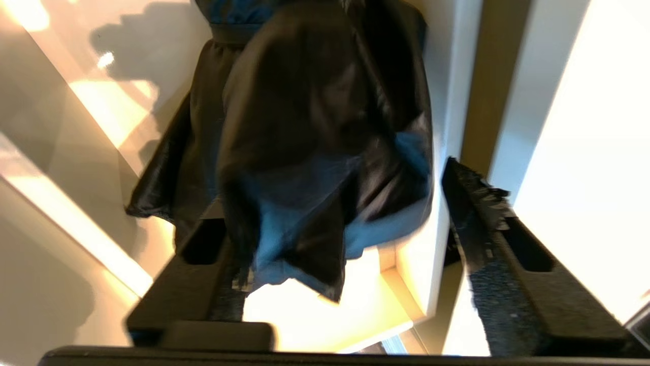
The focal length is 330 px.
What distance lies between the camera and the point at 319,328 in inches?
14.33

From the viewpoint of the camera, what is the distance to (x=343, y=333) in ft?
1.170

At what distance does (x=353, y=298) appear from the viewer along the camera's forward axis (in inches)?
14.89

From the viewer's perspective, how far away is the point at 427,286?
31.3 centimetres

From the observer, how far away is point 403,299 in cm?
36.3

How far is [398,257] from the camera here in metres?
0.371

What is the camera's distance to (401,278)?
0.377m
